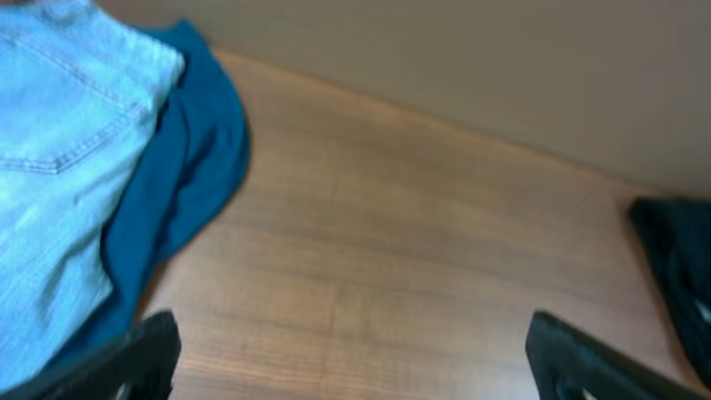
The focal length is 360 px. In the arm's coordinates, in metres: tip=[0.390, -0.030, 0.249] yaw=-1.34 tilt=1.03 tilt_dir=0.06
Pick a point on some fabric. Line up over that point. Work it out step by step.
Fabric: pixel (82, 92)
Where the gripper would land: (268, 391)
Gap right in the image ≈ -0.215 m
Gap up in the image ≈ 0.246 m
Image right, in the arm's axes = (cos(yaw), sin(yaw)) = (cos(-1.34), sin(-1.34)) = (0.229, -0.973)
Image up, in the arm's axes = (-sin(yaw), cos(yaw)) = (0.973, 0.229)
Move = gap right * image right + gap up * image up = -0.215 * (0.229, -0.973) + 0.246 * (0.973, 0.229) = (0.190, 0.266) m
Goal = tip + move = (0.390, -0.030) + (0.190, 0.266) = (0.580, 0.236) m
Length of the move = sqrt(0.190^2 + 0.266^2) = 0.327 m
Lined up before moving (within 0.02 m)? 0.327 >= 0.02, so no
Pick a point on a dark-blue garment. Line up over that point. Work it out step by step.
Dark-blue garment: pixel (189, 176)
Where the gripper would land: (268, 391)
Gap right in the image ≈ -0.106 m
Gap up in the image ≈ 0.187 m
Image right, in the arm's axes = (cos(yaw), sin(yaw)) = (cos(-1.34), sin(-1.34)) = (0.229, -0.973)
Image up, in the arm's axes = (-sin(yaw), cos(yaw)) = (0.973, 0.229)
Move = gap right * image right + gap up * image up = -0.106 * (0.229, -0.973) + 0.187 * (0.973, 0.229) = (0.158, 0.146) m
Goal = tip + move = (0.390, -0.030) + (0.158, 0.146) = (0.548, 0.116) m
Length of the move = sqrt(0.158^2 + 0.146^2) = 0.215 m
Lined up before moving (within 0.02 m)? 0.215 >= 0.02, so no
